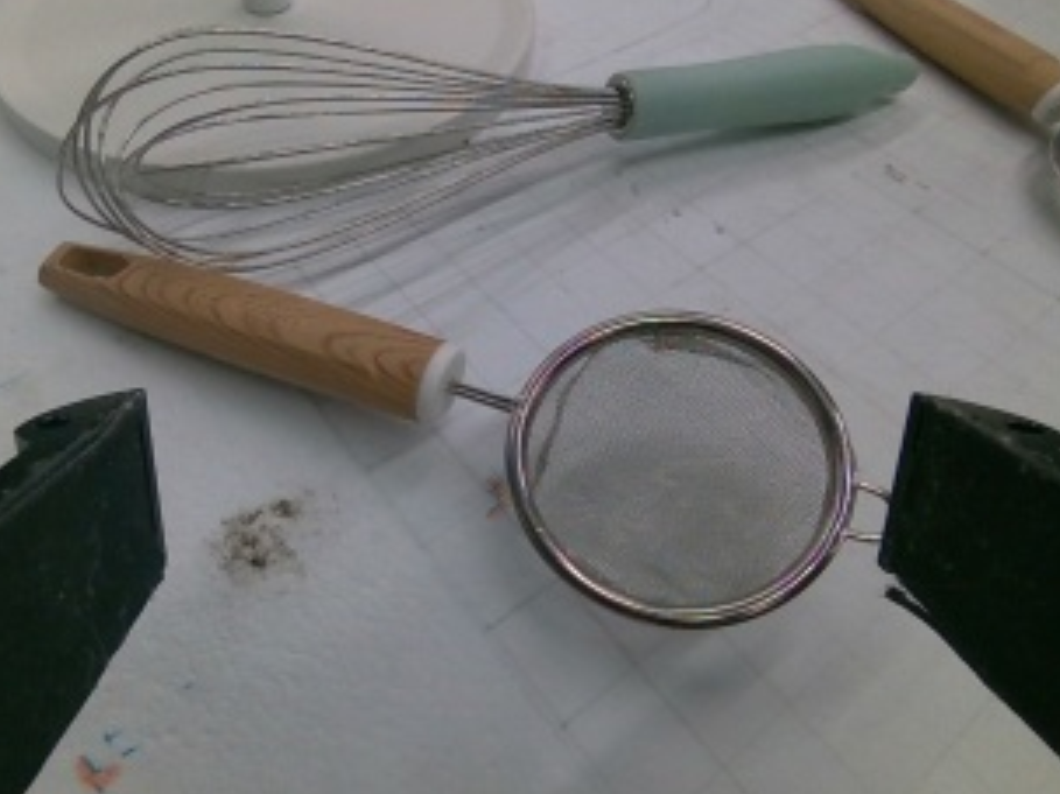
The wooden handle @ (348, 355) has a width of 20 millimeters.
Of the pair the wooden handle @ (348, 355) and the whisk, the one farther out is the whisk.
